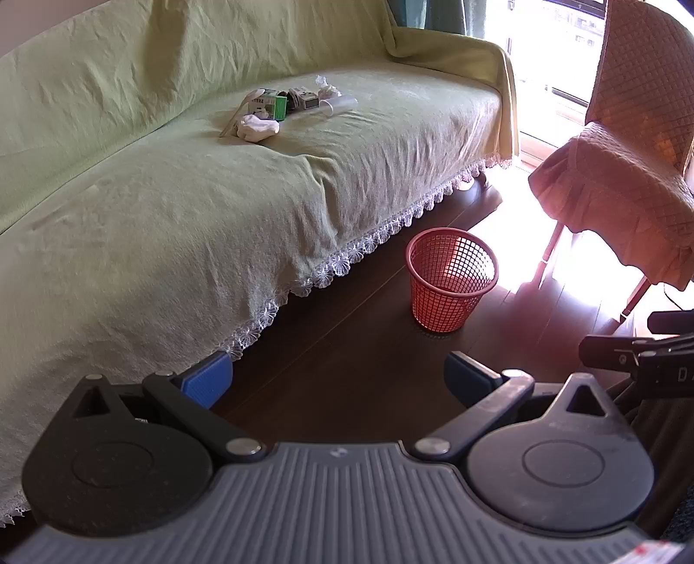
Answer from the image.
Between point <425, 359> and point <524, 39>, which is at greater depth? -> point <524, 39>
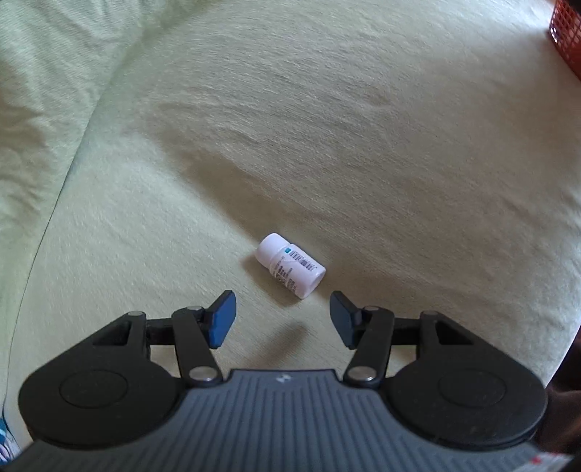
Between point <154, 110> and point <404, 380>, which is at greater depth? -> point <154, 110>
